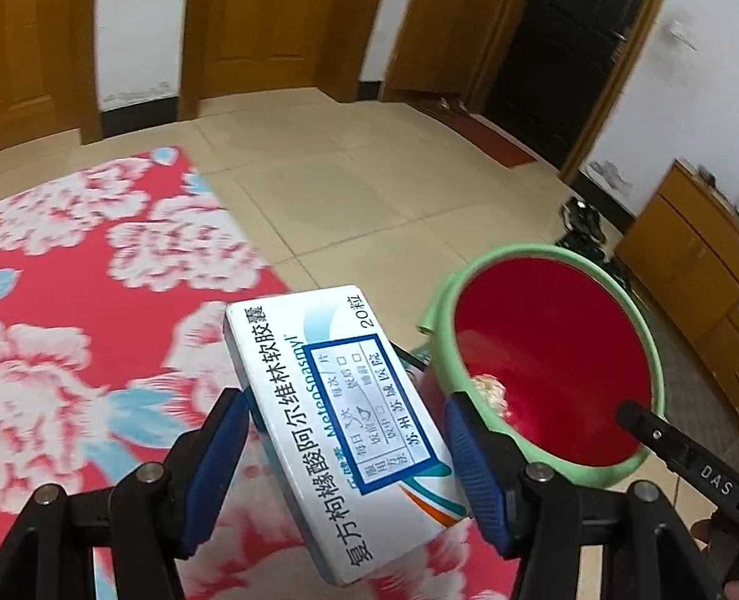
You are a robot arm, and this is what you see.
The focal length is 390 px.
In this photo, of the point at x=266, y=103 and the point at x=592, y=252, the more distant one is the point at x=266, y=103.
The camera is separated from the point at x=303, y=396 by 0.3 feet.
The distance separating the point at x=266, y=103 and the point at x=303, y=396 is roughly 6.4 feet.
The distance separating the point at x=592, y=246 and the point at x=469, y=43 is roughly 5.0 feet.
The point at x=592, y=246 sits 4.6 feet from the camera.
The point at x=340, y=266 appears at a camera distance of 3.5 feet.
